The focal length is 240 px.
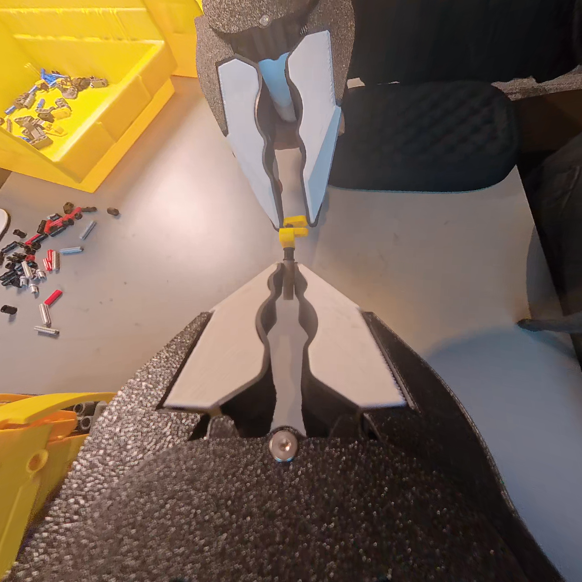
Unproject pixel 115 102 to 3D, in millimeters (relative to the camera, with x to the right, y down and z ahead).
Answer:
(-186, -200, 259)

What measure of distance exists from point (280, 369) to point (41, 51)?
1.921 ft

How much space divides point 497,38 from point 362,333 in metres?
0.313

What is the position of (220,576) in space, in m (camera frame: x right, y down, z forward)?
(-0.011, 0.043, 0.037)

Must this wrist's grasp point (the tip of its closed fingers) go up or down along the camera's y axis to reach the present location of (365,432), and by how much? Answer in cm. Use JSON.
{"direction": "down", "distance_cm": 4.9}

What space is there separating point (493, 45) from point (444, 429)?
1.102 ft

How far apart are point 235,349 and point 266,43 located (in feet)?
0.590

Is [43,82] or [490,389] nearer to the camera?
[490,389]

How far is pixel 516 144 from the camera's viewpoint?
0.203m

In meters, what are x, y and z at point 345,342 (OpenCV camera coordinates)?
(0.018, 0.018, 0.083)

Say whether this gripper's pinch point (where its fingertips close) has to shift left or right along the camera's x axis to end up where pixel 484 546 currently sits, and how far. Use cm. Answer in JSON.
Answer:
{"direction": "right", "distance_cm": 3.1}

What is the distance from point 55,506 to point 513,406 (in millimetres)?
238

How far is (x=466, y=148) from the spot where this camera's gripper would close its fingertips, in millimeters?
190

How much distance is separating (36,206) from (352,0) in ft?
1.277

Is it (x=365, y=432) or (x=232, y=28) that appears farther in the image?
(x=232, y=28)

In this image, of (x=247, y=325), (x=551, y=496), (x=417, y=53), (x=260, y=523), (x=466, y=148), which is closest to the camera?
(x=260, y=523)

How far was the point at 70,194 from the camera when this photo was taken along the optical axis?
0.291 meters

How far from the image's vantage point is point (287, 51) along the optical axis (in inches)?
6.00

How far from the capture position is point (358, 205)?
225mm

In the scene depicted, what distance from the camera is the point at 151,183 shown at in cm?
27.8

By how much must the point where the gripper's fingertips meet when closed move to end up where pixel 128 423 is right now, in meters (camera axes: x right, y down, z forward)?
(-0.040, 0.047, -0.093)

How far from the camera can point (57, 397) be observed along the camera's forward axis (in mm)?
112

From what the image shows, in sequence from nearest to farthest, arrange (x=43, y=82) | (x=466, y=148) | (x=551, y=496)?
(x=551, y=496)
(x=466, y=148)
(x=43, y=82)

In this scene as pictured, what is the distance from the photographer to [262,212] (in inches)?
9.40

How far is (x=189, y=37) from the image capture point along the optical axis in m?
0.290

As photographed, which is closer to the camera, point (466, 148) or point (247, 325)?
point (247, 325)

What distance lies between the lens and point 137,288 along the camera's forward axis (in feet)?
0.744
